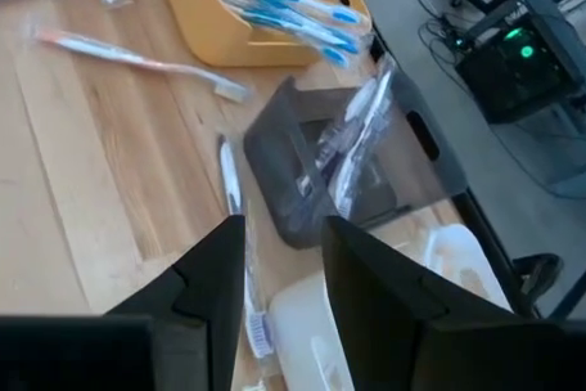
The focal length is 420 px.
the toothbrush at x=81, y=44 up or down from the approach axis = Up.
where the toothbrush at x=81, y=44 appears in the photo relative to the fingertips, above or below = Above.
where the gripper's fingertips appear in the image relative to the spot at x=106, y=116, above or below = Below.
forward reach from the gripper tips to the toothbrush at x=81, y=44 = 9.9in.
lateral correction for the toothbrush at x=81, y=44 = Left.
